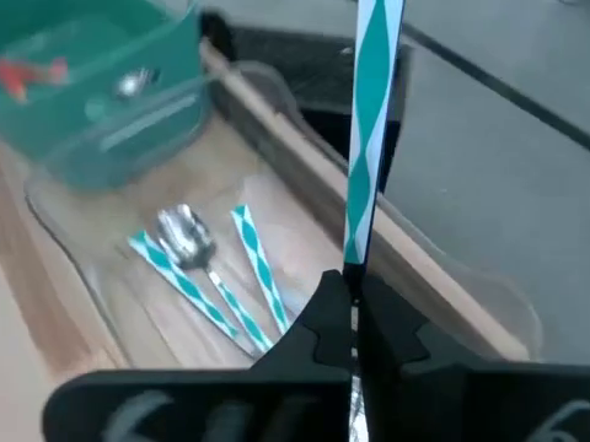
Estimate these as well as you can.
> How much distance separates the camera from the teal-and-white striped spoon at <371, 117>?
1: 8 centimetres
2: 17 centimetres
1
> Looking at this photo, what's the depth of the point at <135, 236>?
1: 47 centimetres
2: 14 centimetres
3: 32 centimetres
4: 21 centimetres
3
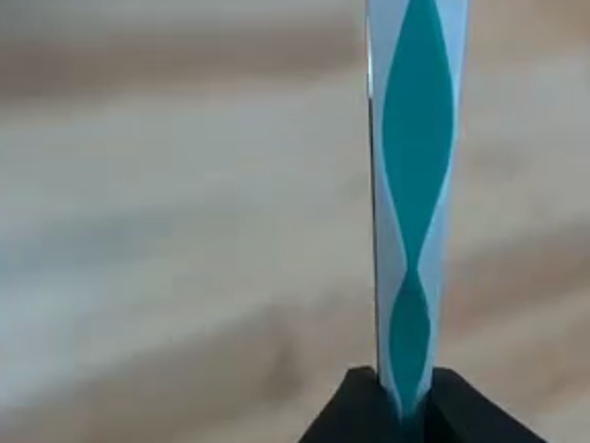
> How much distance separates the camera from the point at <37, 355>?
1: 3 centimetres
2: 12 centimetres
3: 22 centimetres
4: 6 centimetres
3
> Looking at this photo, what's the depth of the teal-handled spoon at <412, 156>?
1: 30 centimetres
2: 8 centimetres
3: 56 centimetres
4: 16 centimetres
2
